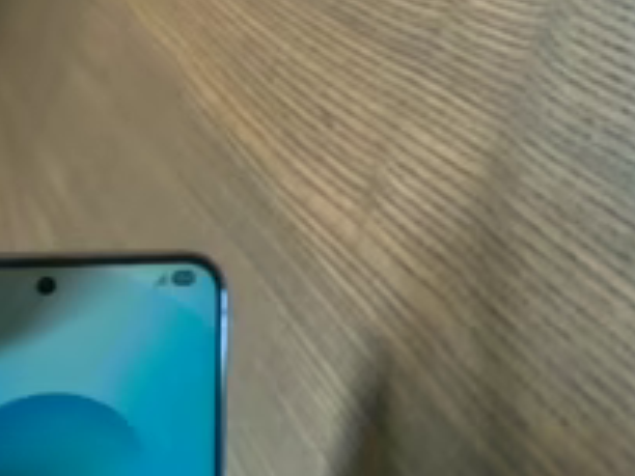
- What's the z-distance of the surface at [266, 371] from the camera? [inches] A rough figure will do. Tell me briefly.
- Roughly 10 inches from the viewpoint.
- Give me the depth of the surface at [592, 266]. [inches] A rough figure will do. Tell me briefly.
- Looks like 6 inches.
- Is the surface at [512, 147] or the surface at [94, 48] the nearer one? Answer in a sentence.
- The nearer one is the surface at [512, 147].
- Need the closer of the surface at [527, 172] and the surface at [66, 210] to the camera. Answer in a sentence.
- The surface at [527, 172] is closer to the camera.
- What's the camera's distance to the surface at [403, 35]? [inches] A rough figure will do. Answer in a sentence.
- Its depth is about 9 inches.
